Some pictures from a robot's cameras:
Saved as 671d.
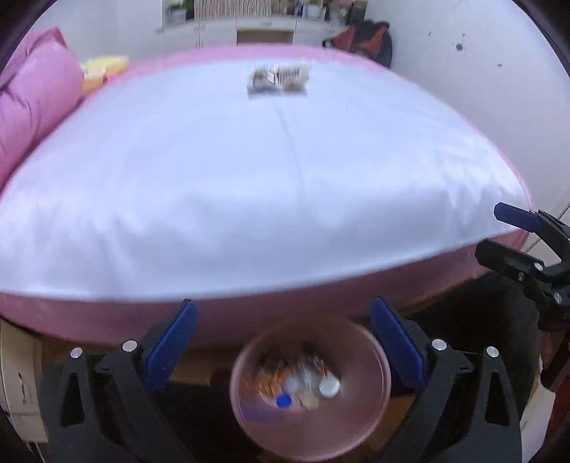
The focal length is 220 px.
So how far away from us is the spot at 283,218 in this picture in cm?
15.8cm
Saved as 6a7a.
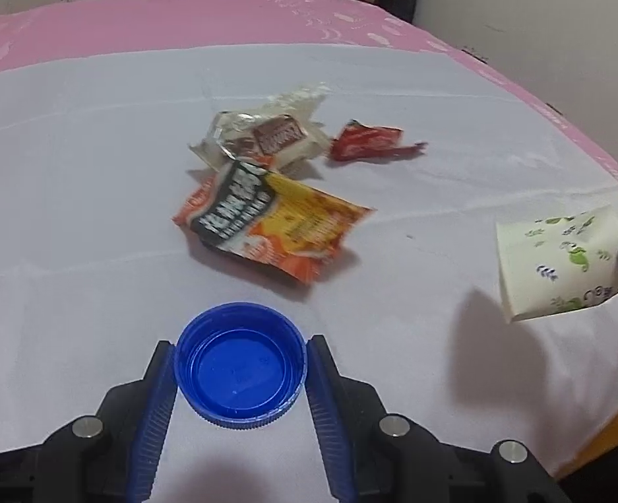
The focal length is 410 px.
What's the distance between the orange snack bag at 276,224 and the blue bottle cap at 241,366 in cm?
17.9cm
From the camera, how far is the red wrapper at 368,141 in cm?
41.8cm
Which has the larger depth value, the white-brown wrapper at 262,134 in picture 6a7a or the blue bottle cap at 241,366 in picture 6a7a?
the white-brown wrapper
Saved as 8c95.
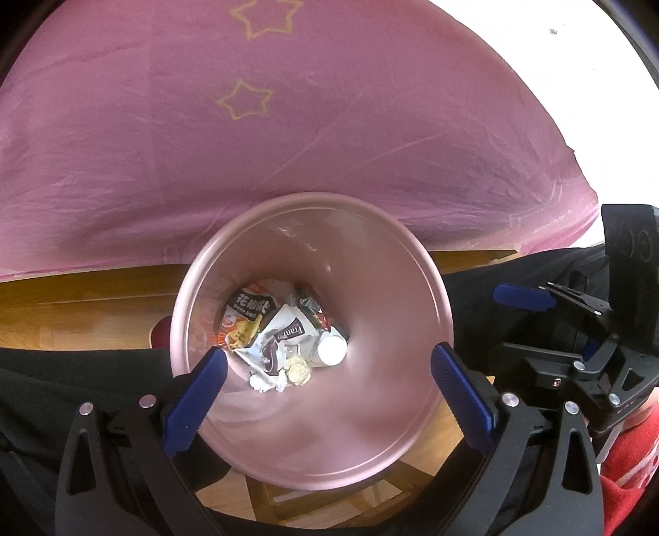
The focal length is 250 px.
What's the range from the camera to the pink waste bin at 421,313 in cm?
21.6cm
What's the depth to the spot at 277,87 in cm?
7.2cm
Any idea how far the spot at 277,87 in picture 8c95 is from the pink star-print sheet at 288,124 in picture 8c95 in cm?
2.1cm
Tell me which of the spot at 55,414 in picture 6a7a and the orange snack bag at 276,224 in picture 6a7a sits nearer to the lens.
the spot at 55,414 in picture 6a7a
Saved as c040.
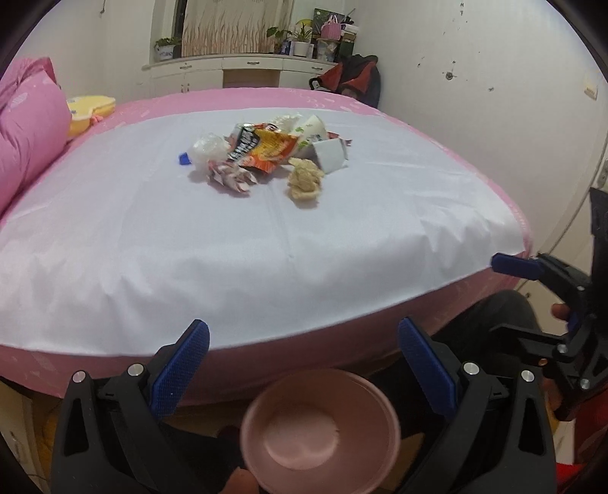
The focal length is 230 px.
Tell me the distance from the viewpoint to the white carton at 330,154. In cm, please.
35.7cm
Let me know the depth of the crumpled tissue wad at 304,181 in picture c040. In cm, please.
28.5cm
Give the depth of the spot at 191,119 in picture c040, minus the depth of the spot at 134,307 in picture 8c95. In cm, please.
26.8cm
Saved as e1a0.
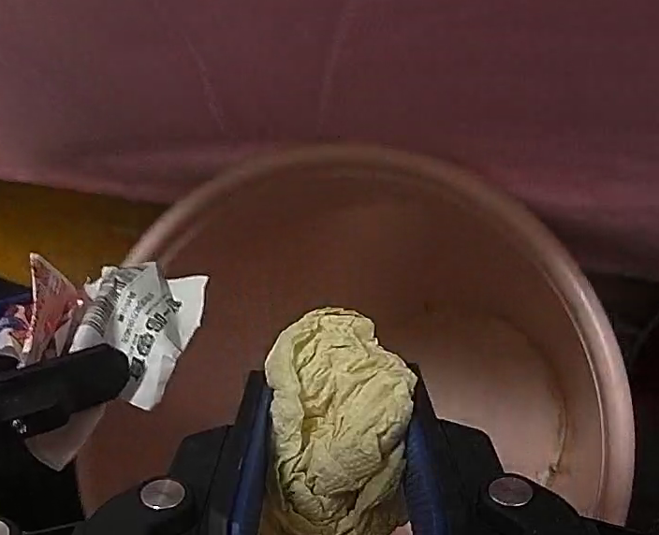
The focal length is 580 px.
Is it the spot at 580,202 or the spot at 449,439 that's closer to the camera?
the spot at 449,439
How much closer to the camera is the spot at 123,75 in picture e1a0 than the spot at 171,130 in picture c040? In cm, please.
33.0cm
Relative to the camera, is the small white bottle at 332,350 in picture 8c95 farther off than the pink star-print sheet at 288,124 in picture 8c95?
yes
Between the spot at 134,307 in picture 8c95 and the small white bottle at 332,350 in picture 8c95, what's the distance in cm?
31.1cm
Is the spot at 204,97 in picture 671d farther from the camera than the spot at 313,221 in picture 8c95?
yes
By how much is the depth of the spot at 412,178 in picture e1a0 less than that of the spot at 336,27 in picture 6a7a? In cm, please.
71.3cm
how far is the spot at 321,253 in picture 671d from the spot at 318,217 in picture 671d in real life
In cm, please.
2.7cm
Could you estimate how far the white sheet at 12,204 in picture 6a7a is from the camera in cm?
30.0cm
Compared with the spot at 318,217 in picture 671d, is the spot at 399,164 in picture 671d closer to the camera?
no
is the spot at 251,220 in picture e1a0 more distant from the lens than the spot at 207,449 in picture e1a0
yes
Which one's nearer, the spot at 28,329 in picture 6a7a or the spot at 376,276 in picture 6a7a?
the spot at 28,329 in picture 6a7a
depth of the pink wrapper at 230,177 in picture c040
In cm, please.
28.4cm
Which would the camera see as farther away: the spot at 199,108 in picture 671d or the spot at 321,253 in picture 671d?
the spot at 199,108 in picture 671d
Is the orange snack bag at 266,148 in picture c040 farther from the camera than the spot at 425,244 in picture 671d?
yes
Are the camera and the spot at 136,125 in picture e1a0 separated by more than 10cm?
yes
